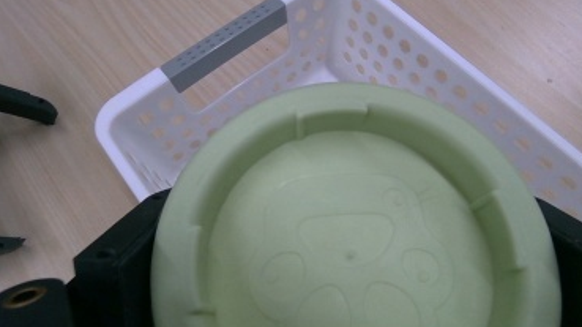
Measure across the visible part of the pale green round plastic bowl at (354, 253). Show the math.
Real size ≈ 7.8 cm
Opposite edges: (160, 225), (544, 225)
Size in pixels = 544 − 160 = 384 px
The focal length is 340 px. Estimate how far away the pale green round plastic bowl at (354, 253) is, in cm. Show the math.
Distance from the camera = focal length × real size / size in pixels = 340 × 7.8 / 384 = 6.9 cm
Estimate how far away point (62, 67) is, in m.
0.280
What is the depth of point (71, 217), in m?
0.236
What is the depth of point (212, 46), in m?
0.189
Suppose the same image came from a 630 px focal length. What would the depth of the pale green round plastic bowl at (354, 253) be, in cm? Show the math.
Distance from the camera = focal length × real size / size in pixels = 630 × 7.8 / 384 = 12.8 cm
